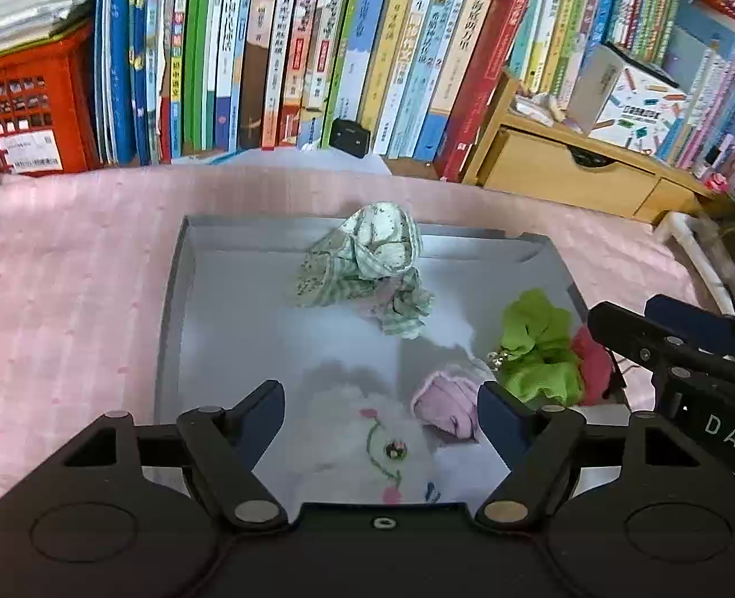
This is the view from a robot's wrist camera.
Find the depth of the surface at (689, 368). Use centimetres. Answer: 11.1 centimetres.
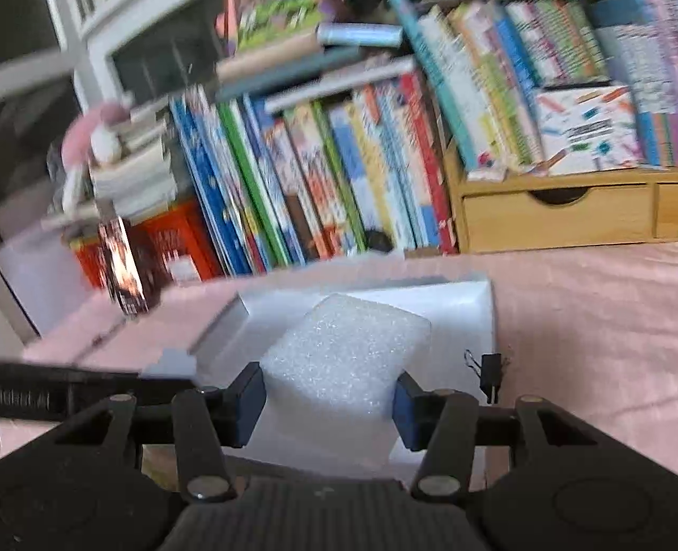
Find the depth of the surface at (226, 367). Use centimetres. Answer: 41.3 centimetres.
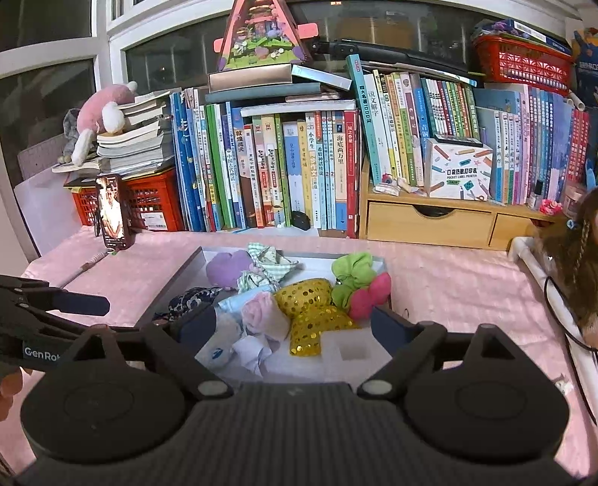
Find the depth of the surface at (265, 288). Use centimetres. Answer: 36.7 centimetres.
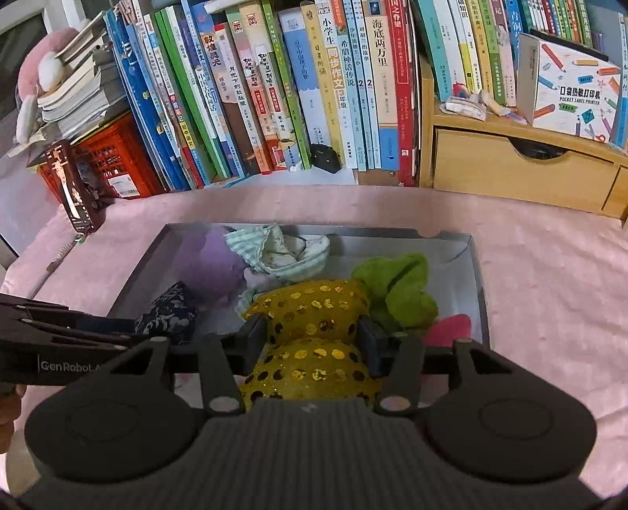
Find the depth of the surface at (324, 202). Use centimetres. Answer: 32.2 centimetres.
